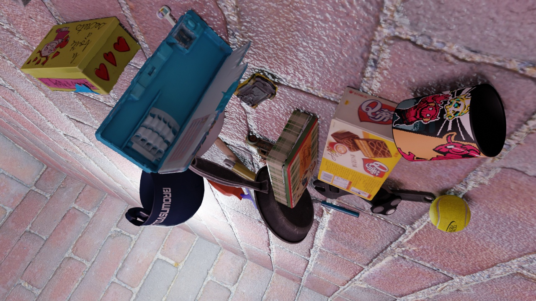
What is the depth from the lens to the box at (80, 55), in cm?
72.3
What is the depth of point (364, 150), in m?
0.596
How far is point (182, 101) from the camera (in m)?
0.458
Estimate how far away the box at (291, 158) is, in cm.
71.9
